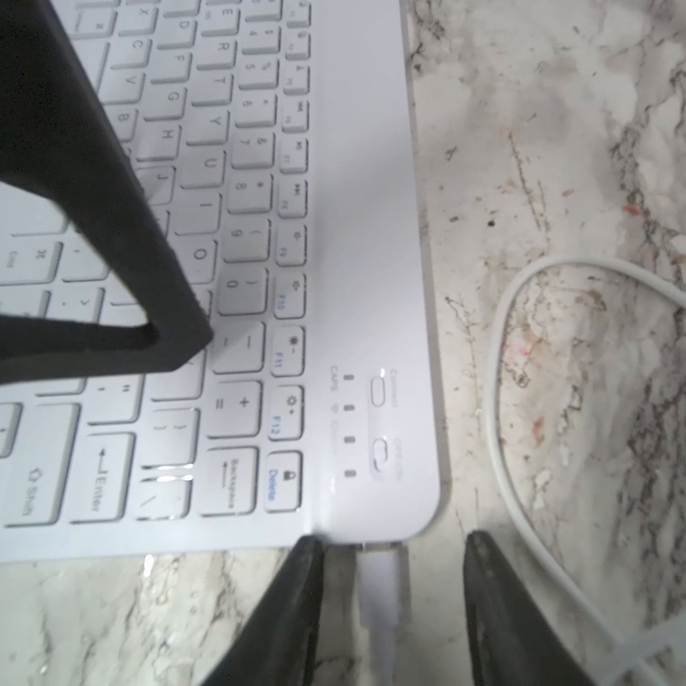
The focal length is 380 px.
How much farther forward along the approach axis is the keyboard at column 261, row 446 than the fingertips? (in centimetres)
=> 2.0 centimetres
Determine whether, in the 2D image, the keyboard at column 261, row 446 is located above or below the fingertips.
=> Above
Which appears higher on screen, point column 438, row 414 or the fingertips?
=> Point column 438, row 414
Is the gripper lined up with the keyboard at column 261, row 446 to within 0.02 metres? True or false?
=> False
